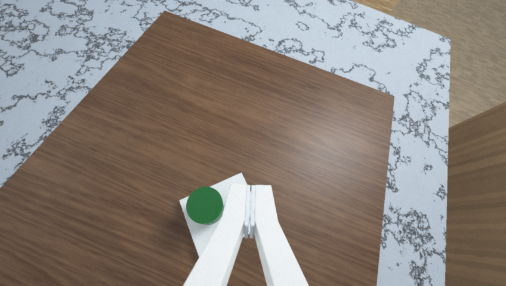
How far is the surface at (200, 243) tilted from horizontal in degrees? 0
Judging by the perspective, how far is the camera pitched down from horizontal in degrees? 66
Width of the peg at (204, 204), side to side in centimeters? 3.4
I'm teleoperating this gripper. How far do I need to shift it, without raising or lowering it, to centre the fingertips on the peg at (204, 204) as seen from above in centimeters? 3.5
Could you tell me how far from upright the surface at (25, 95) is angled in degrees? 90
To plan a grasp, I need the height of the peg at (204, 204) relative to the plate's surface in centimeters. 4.6
